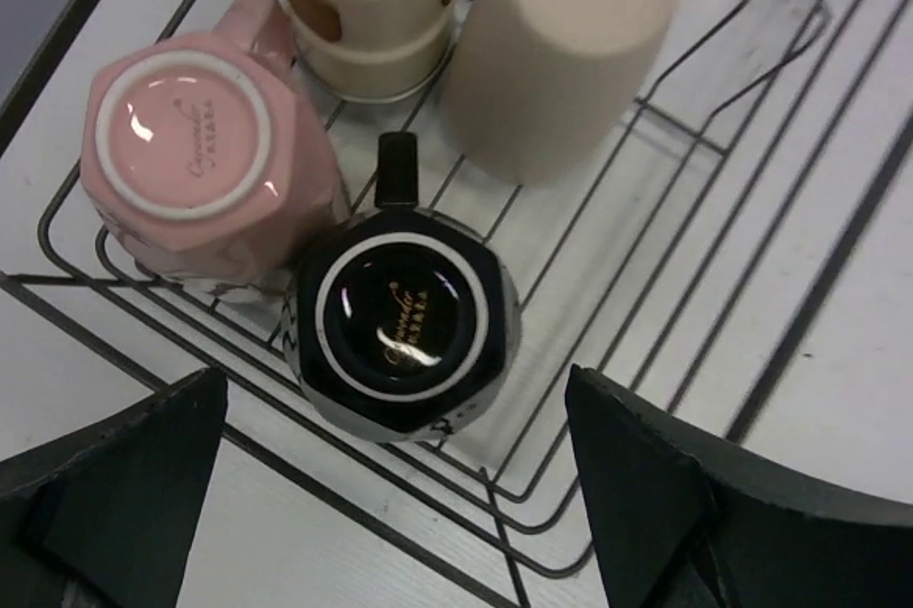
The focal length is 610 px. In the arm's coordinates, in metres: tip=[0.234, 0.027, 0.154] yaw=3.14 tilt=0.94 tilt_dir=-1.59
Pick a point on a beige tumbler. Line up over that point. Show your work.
Beige tumbler: at (571, 13)
Going straight down, the gripper lands at: (390, 412)
Error right in the image ≈ 0.053 m
Error up in the image ≈ 0.116 m
Image right, in the arm's axes = (cos(yaw), sin(yaw)) = (cos(3.14), sin(3.14)) = (-1.000, 0.002)
Image up, in the arm's axes = (-sin(yaw), cos(yaw)) = (-0.002, -1.000)
Move = error right × image right + error up × image up = 0.053 × (-1.000, 0.002) + 0.116 × (-0.002, -1.000) = (-0.053, -0.116) m
New position = tip + move = (0.234, 0.027) + (-0.053, -0.116) = (0.181, -0.089) m
Length of the move = √((-0.053)² + (-0.116)²) = 0.128 m
Lined up before moving (within 0.02 m)? 0.128 ≥ 0.02, so no
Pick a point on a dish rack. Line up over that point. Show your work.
Dish rack: at (484, 505)
Going straight down, the gripper lands at: (390, 412)
Error right in the image ≈ 0.044 m
Error up in the image ≈ -0.052 m
Image right, in the arm's axes = (cos(yaw), sin(yaw)) = (cos(3.14), sin(3.14)) = (-1.000, 0.002)
Image up, in the arm's axes = (-sin(yaw), cos(yaw)) = (-0.002, -1.000)
Move = error right × image right + error up × image up = 0.044 × (-1.000, 0.002) + (-0.052) × (-0.002, -1.000) = (-0.044, 0.052) m
New position = tip + move = (0.234, 0.027) + (-0.044, 0.052) = (0.190, 0.079) m
Length of the move = √((-0.044)² + 0.052²) = 0.068 m
Lined up before moving (within 0.02 m)? 0.068 ≥ 0.02, so no
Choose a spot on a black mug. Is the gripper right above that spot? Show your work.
Black mug: at (401, 314)
Going straight down, the gripper lands at: (390, 412)
Error right in the image ≈ 0.003 m
Error up in the image ≈ 0.026 m
Image right, in the arm's axes = (cos(yaw), sin(yaw)) = (cos(3.14), sin(3.14)) = (-1.000, 0.002)
Image up, in the arm's axes = (-sin(yaw), cos(yaw)) = (-0.002, -1.000)
Move = error right × image right + error up × image up = 0.003 × (-1.000, 0.002) + 0.026 × (-0.002, -1.000) = (-0.003, -0.026) m
New position = tip + move = (0.234, 0.027) + (-0.003, -0.026) = (0.231, 0.001) m
Length of the move = √((-0.003)² + (-0.026)²) = 0.026 m
Lined up (within 0.02 m)? 0.026 ≥ 0.02, so no
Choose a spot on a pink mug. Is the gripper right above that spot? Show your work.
Pink mug: at (211, 173)
Going straight down, the gripper lands at: (390, 412)
Error right in the image ≈ -0.048 m
Error up in the image ≈ 0.064 m
Image right, in the arm's axes = (cos(yaw), sin(yaw)) = (cos(3.14), sin(3.14)) = (-1.000, 0.002)
Image up, in the arm's axes = (-sin(yaw), cos(yaw)) = (-0.002, -1.000)
Move = error right × image right + error up × image up = -0.048 × (-1.000, 0.002) + 0.064 × (-0.002, -1.000) = (0.048, -0.064) m
New position = tip + move = (0.234, 0.027) + (0.048, -0.064) = (0.282, -0.037) m
Length of the move = √(0.048² + (-0.064)²) = 0.080 m
Lined up (within 0.02 m)? 0.080 ≥ 0.02, so no
